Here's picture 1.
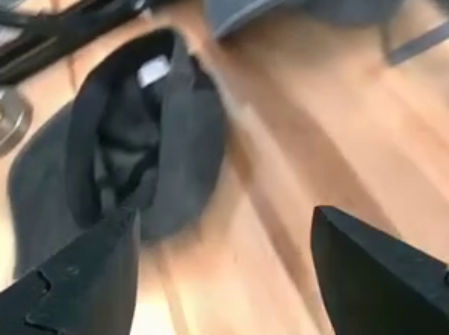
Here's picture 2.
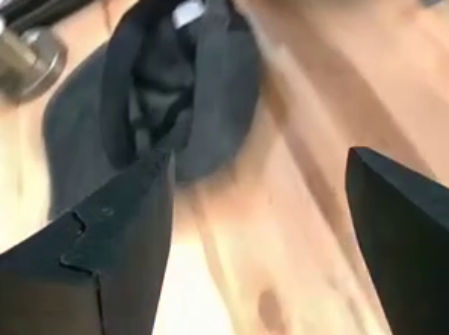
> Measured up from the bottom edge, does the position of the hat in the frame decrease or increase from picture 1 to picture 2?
Increase.
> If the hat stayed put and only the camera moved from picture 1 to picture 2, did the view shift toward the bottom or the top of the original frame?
The bottom.
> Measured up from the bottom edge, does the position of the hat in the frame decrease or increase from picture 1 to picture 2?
Increase.
